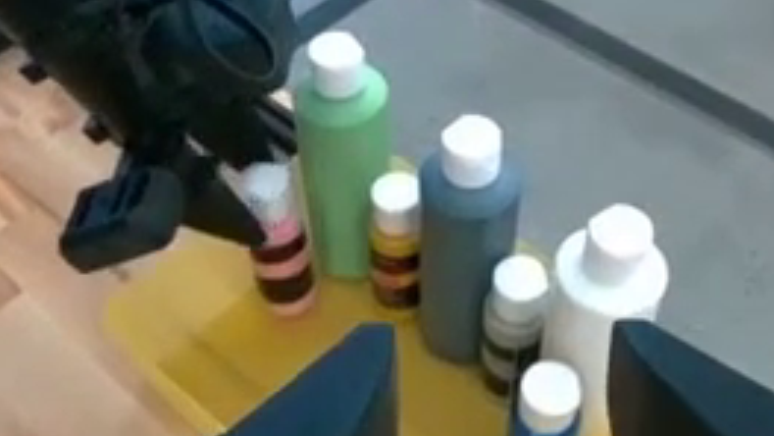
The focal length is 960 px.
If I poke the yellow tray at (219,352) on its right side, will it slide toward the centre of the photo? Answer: no
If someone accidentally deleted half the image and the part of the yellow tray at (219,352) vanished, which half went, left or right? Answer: left
